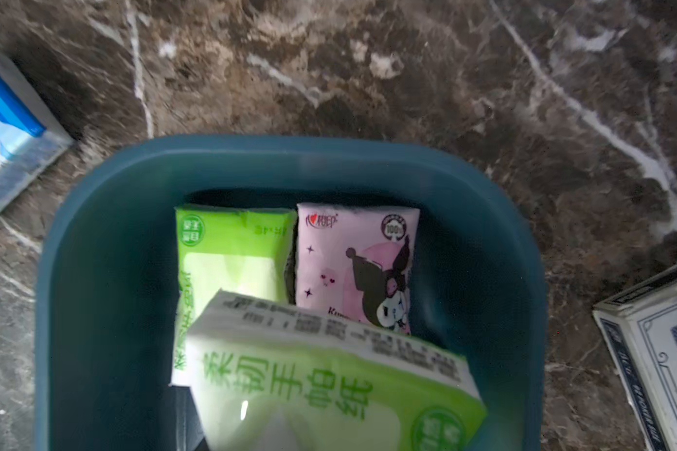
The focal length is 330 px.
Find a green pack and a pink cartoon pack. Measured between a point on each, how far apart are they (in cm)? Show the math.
Green pack: pixel (341, 411), depth ≈ 7.1 cm
Pink cartoon pack: pixel (354, 243), depth ≈ 13.5 cm
Gap in the image plane ≈ 3.4 cm
Depth gap = 13.5 − 7.1 = 6.4 cm
Total distance = √(gap in the image plane² + depth gap²) = √(3.4² + 6.4²) = 7.2 cm
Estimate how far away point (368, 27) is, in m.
0.16
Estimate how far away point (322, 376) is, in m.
0.07
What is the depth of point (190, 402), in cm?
16.9
